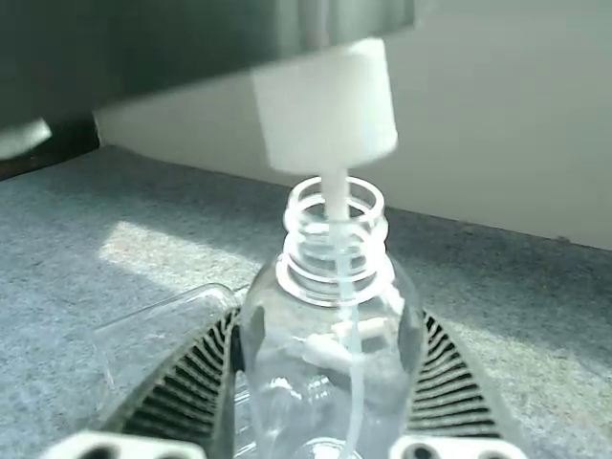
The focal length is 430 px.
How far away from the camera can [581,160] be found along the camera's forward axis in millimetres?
395

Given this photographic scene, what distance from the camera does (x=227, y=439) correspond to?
0.096 m

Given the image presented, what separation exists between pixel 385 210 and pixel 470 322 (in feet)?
0.652

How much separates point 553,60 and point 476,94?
6.8 centimetres

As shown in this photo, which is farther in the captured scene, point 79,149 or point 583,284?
point 79,149

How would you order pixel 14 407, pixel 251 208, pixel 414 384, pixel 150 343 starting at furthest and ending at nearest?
pixel 251 208 → pixel 150 343 → pixel 14 407 → pixel 414 384

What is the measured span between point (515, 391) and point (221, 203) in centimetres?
38.0

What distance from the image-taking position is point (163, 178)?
609 mm

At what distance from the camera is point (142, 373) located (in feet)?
0.957

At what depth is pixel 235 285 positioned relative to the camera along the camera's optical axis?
1.243ft

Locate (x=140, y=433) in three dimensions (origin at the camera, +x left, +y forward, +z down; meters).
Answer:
(0.034, 0.082, 0.039)

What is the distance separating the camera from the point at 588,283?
1.205ft

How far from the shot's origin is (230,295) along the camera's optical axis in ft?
1.193

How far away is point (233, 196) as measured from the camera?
1.801ft

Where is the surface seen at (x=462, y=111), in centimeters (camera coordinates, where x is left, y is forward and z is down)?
(-14.4, 42.8, -11.8)

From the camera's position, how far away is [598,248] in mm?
419

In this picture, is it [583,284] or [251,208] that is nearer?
[583,284]

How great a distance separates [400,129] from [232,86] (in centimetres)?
22.6

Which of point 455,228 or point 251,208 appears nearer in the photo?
point 455,228

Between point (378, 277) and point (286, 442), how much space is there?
0.176 ft

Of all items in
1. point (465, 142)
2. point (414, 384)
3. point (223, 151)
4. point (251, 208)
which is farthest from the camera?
point (223, 151)

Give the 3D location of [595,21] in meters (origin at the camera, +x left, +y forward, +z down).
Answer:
(-0.226, 0.348, -0.169)
